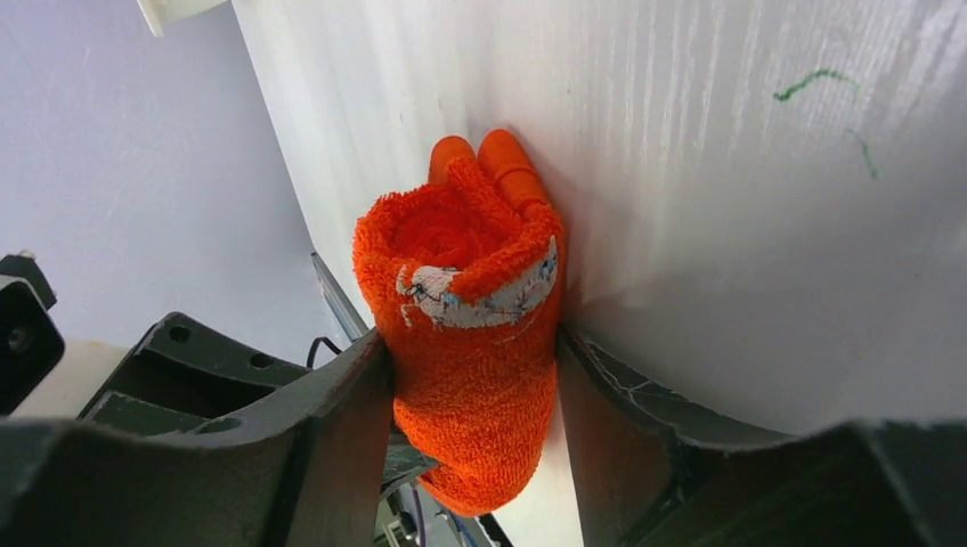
- Euclidean distance, fingertips → the red-orange towel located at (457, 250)? Roughly is fine.
- Approximately 3 cm
